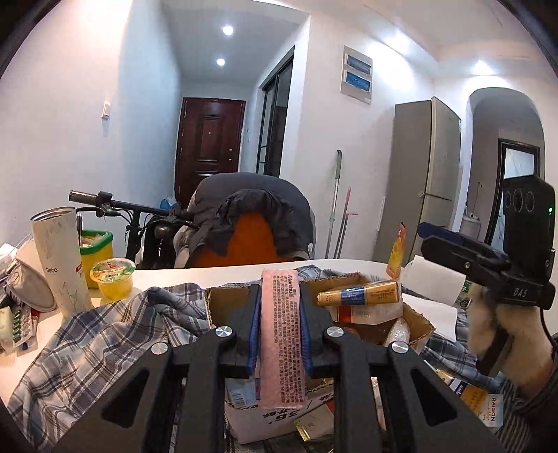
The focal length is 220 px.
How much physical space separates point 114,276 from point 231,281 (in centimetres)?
22.4

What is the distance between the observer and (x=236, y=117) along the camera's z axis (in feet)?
11.604

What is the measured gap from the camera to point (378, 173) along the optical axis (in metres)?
1.698

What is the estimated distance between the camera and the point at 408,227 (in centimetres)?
155.2

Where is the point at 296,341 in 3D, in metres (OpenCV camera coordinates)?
(0.009, 0.050, 0.092)

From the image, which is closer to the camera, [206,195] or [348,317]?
[348,317]

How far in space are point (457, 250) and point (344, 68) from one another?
1.847m

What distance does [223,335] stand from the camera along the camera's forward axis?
0.078 m

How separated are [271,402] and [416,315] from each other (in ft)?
0.654

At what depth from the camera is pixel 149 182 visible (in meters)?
1.955

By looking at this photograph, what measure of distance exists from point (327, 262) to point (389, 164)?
1.615 m

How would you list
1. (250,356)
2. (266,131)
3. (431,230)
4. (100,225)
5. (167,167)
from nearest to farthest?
(250,356), (431,230), (100,225), (266,131), (167,167)

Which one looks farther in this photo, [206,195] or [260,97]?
[260,97]

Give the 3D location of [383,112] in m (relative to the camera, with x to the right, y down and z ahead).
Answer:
(0.938, -1.102, 1.514)

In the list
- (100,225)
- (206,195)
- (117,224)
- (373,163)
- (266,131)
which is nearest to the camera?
(206,195)

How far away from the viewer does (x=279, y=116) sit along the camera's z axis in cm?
212.2

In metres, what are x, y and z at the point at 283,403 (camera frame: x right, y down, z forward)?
(0.002, 0.074, 0.073)

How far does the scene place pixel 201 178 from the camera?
372.4 centimetres

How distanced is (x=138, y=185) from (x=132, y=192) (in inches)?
7.39

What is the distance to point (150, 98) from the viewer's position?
1431 mm

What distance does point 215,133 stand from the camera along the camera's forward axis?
11.557 feet

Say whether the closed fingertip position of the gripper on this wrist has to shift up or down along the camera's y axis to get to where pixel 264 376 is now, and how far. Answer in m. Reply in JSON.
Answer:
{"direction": "down", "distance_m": 0.030}

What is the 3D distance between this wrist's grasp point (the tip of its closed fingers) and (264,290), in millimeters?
25

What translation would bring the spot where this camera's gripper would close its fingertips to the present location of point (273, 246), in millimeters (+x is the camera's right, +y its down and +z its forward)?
(-17, 2, 611)

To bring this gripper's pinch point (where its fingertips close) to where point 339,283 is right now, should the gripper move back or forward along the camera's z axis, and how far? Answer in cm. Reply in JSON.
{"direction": "forward", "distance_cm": 13.6}

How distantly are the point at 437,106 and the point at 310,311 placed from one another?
192.0 centimetres
